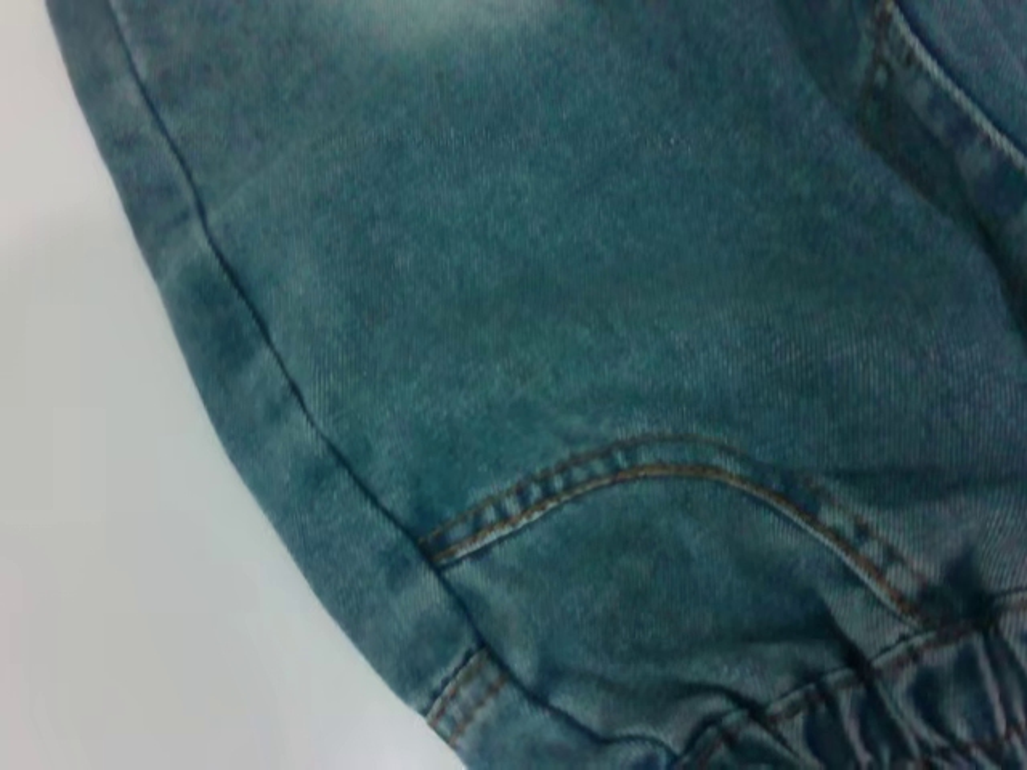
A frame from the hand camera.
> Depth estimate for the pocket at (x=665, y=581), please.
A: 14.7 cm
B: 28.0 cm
B
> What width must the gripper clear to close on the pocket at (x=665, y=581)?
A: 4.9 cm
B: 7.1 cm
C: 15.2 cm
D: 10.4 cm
D
